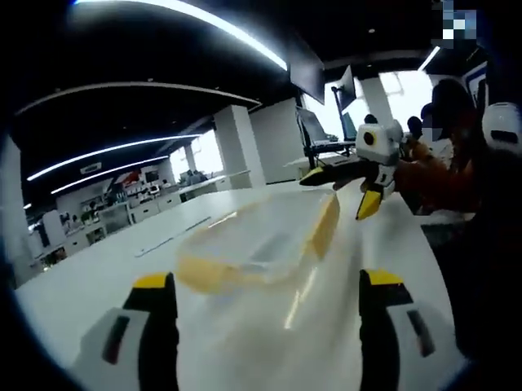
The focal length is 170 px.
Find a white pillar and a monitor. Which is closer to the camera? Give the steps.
White pillar: pixel (234, 133), depth ≈ 431.7 cm
Monitor: pixel (305, 65), depth ≈ 72.6 cm
Comparison: 72.6 < 431.7
Closer: monitor
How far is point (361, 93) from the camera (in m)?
3.536
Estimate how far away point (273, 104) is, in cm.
489.6
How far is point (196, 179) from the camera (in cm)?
493.6
